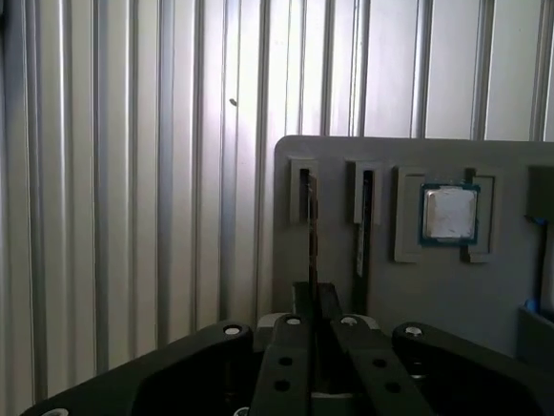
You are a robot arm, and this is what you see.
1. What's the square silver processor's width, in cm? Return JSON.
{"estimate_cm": 3.2}
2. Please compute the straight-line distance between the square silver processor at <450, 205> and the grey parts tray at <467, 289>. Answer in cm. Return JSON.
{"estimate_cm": 6.0}
